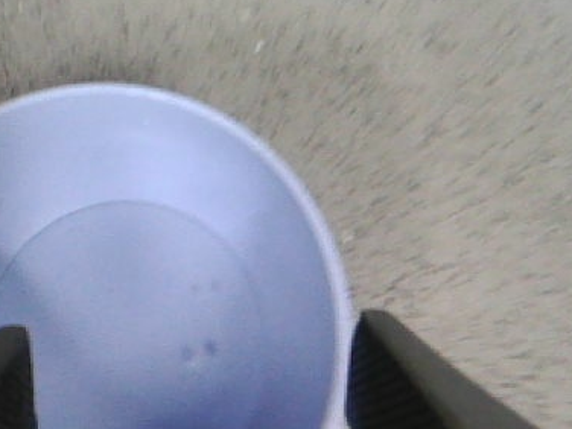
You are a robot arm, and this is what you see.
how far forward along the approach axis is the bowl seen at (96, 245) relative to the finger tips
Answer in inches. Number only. 6
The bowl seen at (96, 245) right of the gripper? no
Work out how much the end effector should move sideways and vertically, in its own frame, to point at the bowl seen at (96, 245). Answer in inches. left 1, then down 2
